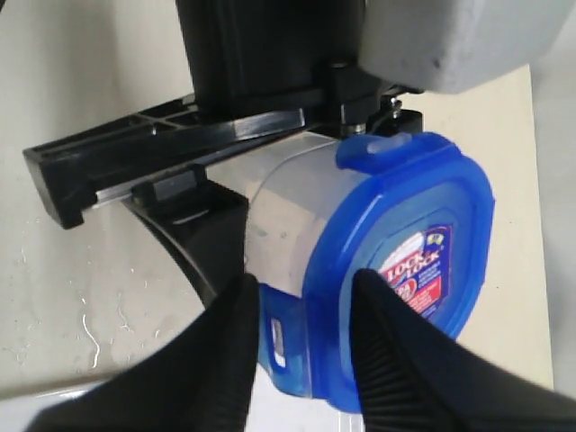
Prompt: Is it the spot at (515, 310) or the spot at (451, 351) that's farther from the camera? Answer in a sentence.
Response: Of the two, the spot at (515, 310) and the spot at (451, 351), the farther is the spot at (515, 310).

Prompt: How far is it from the spot at (451, 351) over to the spot at (323, 365) in centimeters? Answer in a sentence.
Response: distance from the spot at (451, 351) to the spot at (323, 365) is roughly 5.4 cm

Prompt: the depth at the spot at (463, 392) in centimeters? Answer in a sentence.
Response: The camera sees the spot at (463, 392) at a depth of 6.0 cm.

Prompt: What's the depth of the spot at (14, 179) in this frame in centimeters? Answer in a sentence.
Response: The spot at (14, 179) sits 21.0 cm from the camera.

Prompt: Distance from camera: which is greater, the spot at (71, 370) or the spot at (323, 365)? Answer in a sentence.
Response: Seen from the camera, of the spot at (71, 370) and the spot at (323, 365) the further one is the spot at (71, 370).

Prompt: What's the as-the-crow-flies distance from the spot at (71, 370) to the spot at (463, 392) in centimeters? Answer in a sentence.
Response: The spot at (71, 370) and the spot at (463, 392) sit about 21.6 cm from each other.

